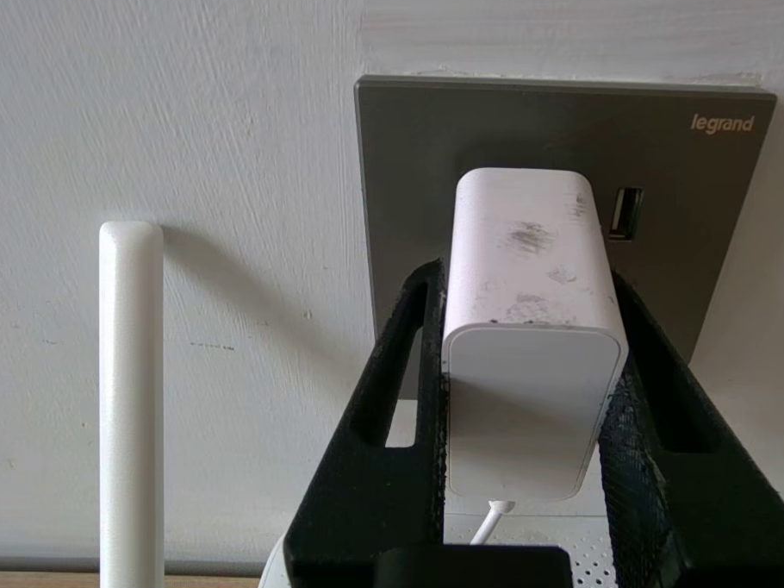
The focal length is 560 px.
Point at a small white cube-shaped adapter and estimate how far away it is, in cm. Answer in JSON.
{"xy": [529, 332], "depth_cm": 9.0}
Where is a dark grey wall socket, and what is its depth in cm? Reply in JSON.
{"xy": [690, 210], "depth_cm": 12.9}
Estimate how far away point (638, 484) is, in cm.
8.2
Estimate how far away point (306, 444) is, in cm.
18.7
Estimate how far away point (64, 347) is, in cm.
16.5
